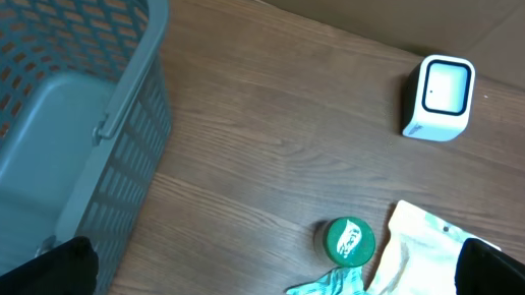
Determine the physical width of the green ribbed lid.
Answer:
2.7 in
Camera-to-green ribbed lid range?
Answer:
17.1 in
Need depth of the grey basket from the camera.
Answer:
21.1 in
